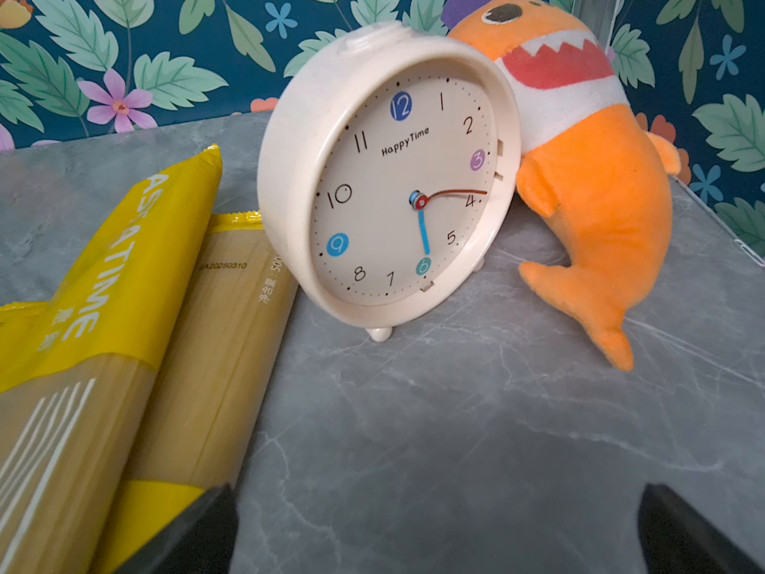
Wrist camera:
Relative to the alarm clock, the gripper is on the right.
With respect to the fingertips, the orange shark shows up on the right side of the frame.
